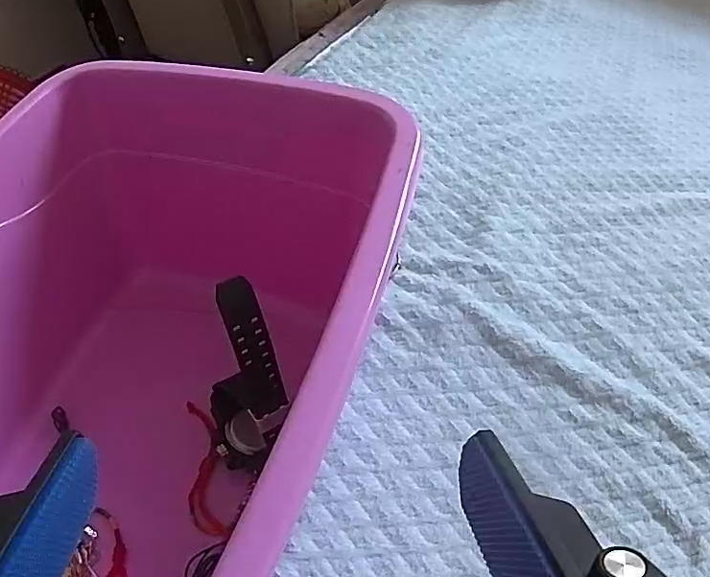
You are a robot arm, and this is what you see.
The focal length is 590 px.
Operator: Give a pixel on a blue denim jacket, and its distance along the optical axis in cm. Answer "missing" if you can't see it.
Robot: missing
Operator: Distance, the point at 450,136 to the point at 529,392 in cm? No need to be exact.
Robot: Estimated: 29 centimetres.
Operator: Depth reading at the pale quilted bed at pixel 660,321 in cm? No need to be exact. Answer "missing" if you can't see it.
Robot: Roughly 44 centimetres.
